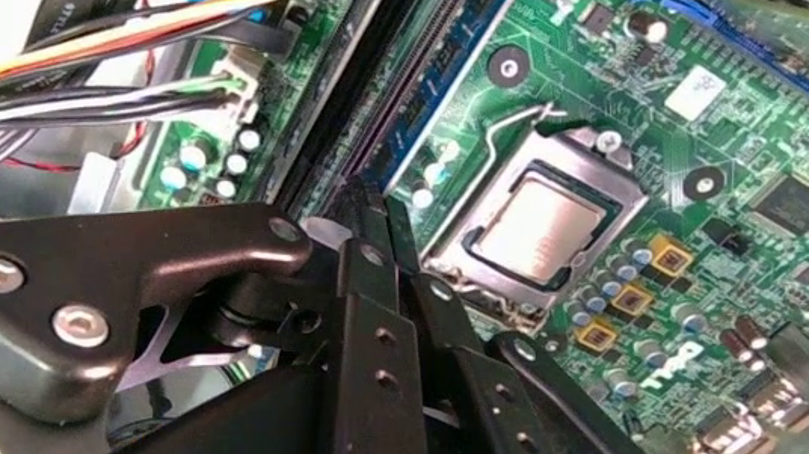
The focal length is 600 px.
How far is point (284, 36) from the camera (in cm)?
14.0
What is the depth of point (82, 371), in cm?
6.9
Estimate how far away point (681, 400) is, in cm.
23.4
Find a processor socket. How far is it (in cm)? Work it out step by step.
Location: (541, 225)
Edges: (477, 287), (594, 151)
Size in the image = sqrt((594 - 477)^2 + (287 - 151)^2) = 179 px
True size ≈ 5.7 cm
Distance = focal length * true size / size in the image = 600 * 5.7 / 179 = 19.1 cm
